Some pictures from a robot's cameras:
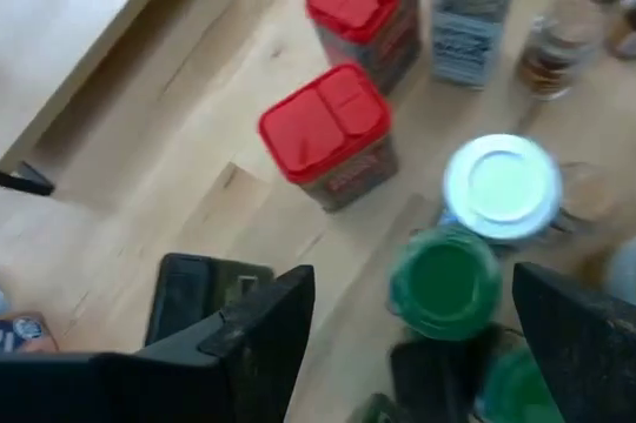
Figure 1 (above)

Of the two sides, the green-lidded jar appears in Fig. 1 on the right.
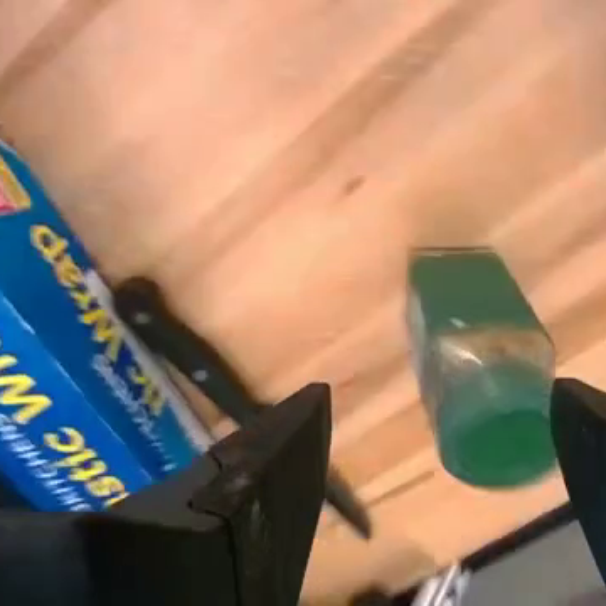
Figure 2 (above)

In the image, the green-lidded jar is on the right.
